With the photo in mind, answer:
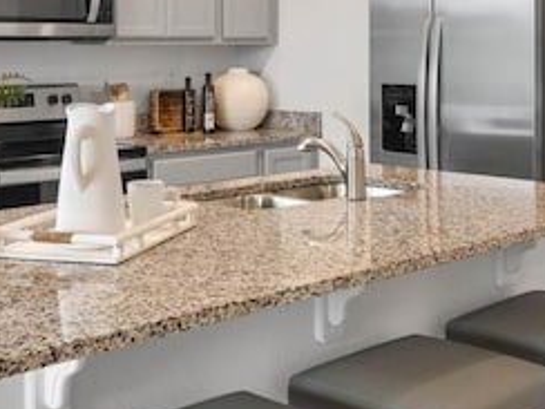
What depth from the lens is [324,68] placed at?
5.00 meters

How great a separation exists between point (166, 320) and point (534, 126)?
110 inches

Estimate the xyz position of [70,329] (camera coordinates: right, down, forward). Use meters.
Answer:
(-0.29, 0.18, 1.47)

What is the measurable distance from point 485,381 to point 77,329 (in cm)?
91

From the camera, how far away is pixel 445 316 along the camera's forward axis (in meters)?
2.62

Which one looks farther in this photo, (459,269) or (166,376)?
(459,269)

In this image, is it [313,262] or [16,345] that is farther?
[313,262]

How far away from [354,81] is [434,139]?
2.22ft

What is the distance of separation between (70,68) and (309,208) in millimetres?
2514

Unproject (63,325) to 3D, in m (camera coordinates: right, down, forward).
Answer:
(-0.31, 0.18, 1.49)

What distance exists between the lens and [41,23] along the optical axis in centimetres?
421

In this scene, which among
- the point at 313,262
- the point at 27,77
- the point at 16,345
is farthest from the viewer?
the point at 27,77

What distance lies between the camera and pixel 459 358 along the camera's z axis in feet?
6.99

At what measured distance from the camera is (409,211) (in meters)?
2.47

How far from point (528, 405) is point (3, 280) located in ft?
3.47

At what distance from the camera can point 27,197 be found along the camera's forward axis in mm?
3986

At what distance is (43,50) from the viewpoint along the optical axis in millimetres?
4594

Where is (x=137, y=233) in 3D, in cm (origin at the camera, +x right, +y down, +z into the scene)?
(-27, 6, 200)

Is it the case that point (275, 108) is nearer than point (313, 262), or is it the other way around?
point (313, 262)

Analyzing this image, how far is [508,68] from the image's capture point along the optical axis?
4061 millimetres

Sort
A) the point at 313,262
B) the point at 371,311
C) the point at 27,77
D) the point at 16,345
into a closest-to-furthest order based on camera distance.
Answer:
the point at 16,345 < the point at 313,262 < the point at 371,311 < the point at 27,77

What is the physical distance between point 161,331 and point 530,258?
5.50ft

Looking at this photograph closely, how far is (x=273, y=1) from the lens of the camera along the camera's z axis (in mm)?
5157
